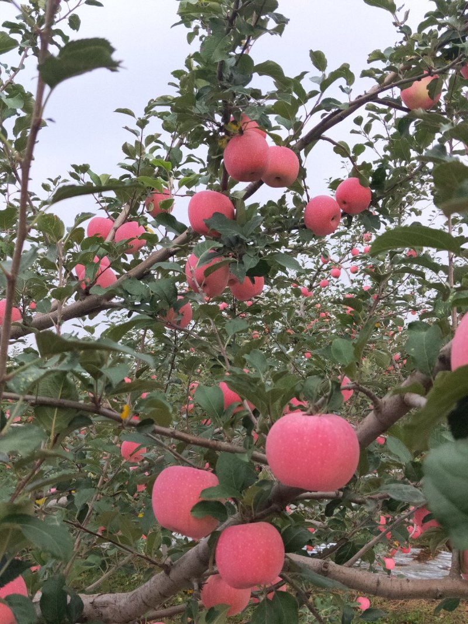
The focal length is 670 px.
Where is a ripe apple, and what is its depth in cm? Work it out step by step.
Location: (312, 450)
Edges: (267, 444), (358, 458)
Size in the image = √((358 − 267)² + (458 − 444)²) = 92 px
True size ≈ 9.6 cm
Depth = focal length × true size ÷ size in the image = 670 × 9.6 ÷ 92 = 69.9 cm
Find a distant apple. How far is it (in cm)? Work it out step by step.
Location: (250, 555)
Edges: (217, 568), (282, 540)
Size in the image = √((282 − 217)² + (568 − 540)²) = 71 px
True size ≈ 7.8 cm
Depth = focal length × true size ÷ size in the image = 670 × 7.8 ÷ 71 = 73.6 cm
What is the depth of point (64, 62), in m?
0.485
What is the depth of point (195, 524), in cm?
83.3
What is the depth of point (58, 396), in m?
0.685
